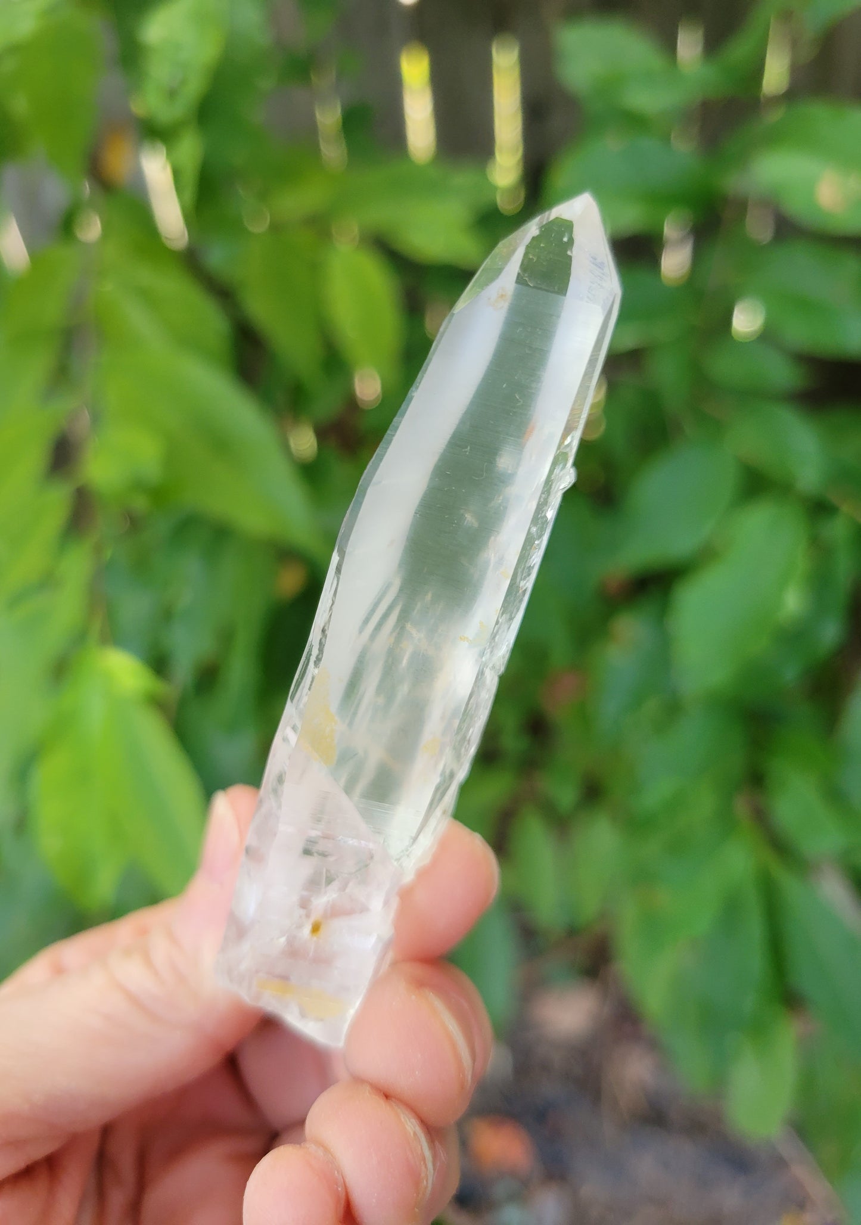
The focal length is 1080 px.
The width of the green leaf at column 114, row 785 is 1.8 inches.
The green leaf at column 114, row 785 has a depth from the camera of 11.6 inches.
